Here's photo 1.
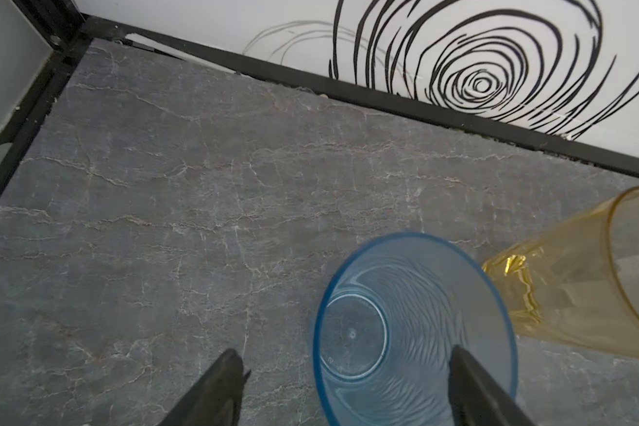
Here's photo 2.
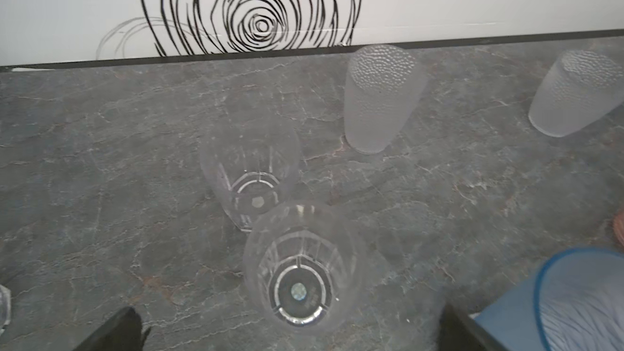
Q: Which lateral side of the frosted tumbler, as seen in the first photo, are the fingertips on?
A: left
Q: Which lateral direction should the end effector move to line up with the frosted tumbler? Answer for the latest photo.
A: right
